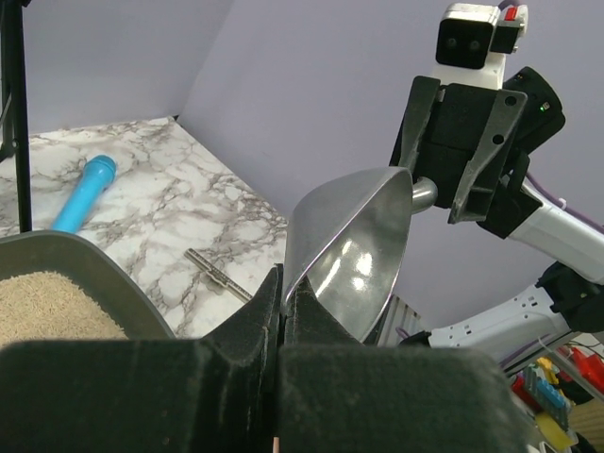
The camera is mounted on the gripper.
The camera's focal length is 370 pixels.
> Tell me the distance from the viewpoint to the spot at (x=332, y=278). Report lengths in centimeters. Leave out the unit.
18.0
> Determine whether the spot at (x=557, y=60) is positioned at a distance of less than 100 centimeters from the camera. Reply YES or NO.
YES
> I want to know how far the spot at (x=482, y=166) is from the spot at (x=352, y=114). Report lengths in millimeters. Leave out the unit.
615
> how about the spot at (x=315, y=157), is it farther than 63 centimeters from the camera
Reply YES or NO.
YES
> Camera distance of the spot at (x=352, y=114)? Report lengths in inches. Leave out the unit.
33.0
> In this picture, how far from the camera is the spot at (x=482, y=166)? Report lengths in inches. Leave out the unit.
10.4
